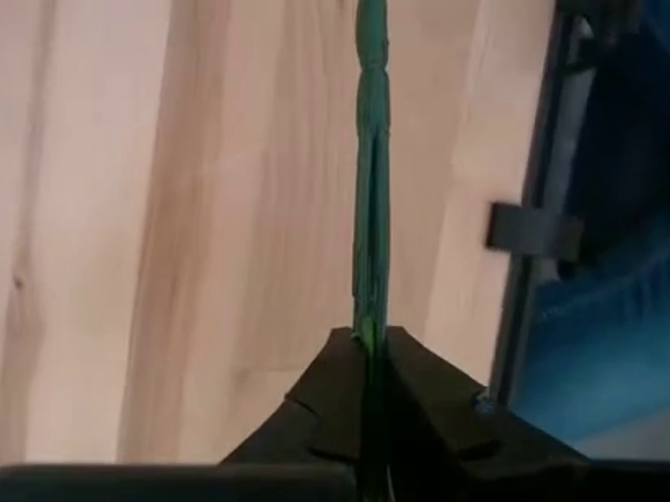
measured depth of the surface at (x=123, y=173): 21.4 cm.
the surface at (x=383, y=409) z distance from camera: 8.9 cm.
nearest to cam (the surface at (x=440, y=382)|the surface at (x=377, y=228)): The surface at (x=440, y=382).
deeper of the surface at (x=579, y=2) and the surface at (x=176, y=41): The surface at (x=579, y=2).
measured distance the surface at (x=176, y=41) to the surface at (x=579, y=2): 20.1 cm.
